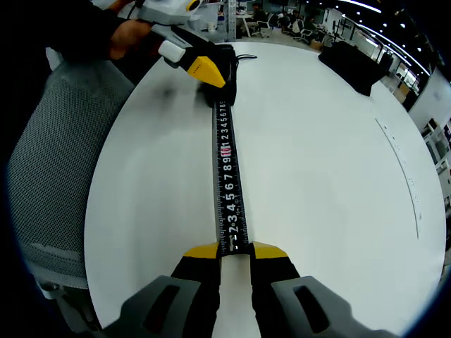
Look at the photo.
Question: I'd like to know the width of the tape measure. Use cm. Just the number.
Answer: 2.2

